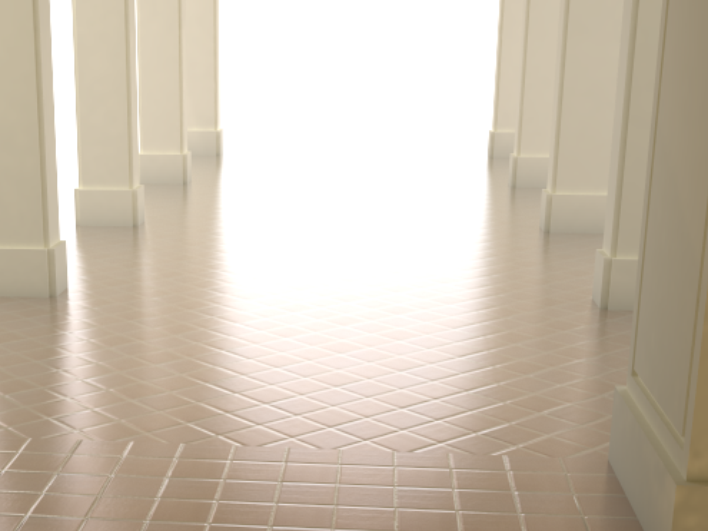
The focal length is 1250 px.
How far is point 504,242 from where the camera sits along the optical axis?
13.7 meters

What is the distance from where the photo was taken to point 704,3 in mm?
5658

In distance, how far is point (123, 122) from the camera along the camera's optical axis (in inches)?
562

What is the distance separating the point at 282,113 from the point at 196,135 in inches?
381

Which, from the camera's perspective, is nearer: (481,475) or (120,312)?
(481,475)

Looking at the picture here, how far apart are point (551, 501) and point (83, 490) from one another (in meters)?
2.37

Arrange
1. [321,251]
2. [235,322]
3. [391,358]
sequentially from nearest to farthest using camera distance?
[391,358], [235,322], [321,251]

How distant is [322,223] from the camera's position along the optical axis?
48.6 feet

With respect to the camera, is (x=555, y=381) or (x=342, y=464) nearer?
(x=342, y=464)

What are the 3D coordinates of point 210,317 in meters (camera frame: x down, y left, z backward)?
(0.42, 1.16, -10.11)

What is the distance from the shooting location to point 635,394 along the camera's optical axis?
6.61 m

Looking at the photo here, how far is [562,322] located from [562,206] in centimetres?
438

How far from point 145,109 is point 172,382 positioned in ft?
34.3

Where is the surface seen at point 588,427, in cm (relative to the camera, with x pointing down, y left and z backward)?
(96, -138, -754)

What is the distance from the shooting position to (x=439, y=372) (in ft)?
28.3

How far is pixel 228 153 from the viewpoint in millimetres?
22288

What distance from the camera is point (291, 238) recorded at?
1382cm

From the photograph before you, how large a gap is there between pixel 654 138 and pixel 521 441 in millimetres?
1855

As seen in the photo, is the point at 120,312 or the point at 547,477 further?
the point at 120,312

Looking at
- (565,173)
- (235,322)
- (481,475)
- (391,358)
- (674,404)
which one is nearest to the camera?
(674,404)

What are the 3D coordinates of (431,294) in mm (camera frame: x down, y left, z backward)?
(260, -665, -11118)

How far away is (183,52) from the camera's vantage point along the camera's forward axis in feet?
59.2

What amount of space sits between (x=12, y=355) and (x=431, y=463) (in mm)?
3508
